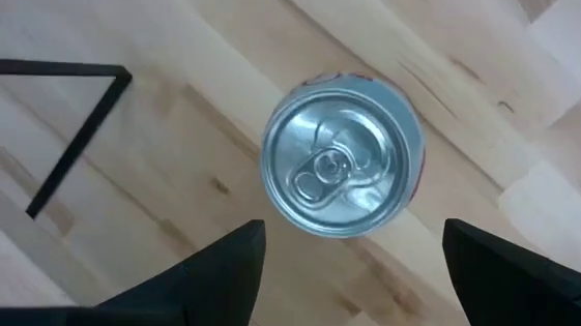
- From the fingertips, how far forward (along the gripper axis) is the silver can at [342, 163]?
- 2.0 cm
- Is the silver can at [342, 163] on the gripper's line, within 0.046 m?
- yes
